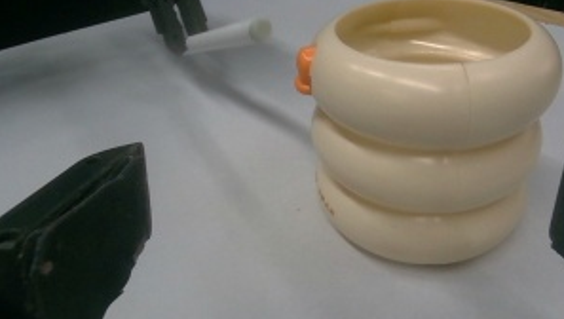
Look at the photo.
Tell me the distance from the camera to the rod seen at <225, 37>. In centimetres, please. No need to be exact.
26cm
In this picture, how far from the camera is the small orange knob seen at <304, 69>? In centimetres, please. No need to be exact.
17cm
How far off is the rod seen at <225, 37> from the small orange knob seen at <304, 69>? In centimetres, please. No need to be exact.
11cm
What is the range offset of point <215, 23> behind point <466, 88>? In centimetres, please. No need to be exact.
36cm
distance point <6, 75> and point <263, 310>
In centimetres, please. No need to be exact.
41cm
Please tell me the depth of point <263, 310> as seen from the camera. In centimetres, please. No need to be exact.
19cm
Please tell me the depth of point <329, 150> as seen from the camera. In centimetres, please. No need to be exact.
18cm
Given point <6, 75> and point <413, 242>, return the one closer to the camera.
point <413, 242>
